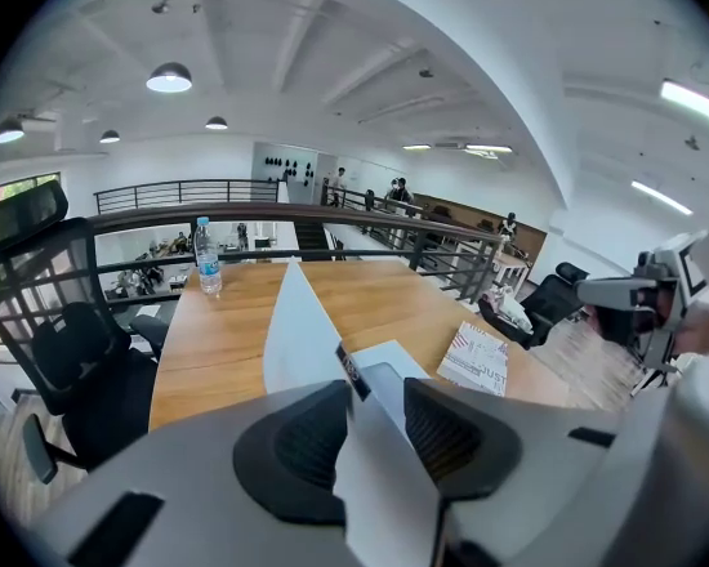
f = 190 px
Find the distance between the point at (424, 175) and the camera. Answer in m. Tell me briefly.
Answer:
The estimated depth of the point at (424, 175) from the camera is 6.436m.
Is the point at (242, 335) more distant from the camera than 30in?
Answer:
no
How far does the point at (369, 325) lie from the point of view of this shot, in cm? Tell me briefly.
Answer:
From the viewpoint of this photo, the point at (369, 325) is 55.2cm away.
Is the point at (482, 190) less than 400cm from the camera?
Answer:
no
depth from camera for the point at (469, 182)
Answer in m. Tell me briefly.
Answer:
The depth of the point at (469, 182) is 5.129m.
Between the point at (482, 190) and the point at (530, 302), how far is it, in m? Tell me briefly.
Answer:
The point at (530, 302) and the point at (482, 190) sit about 5.194m from each other.
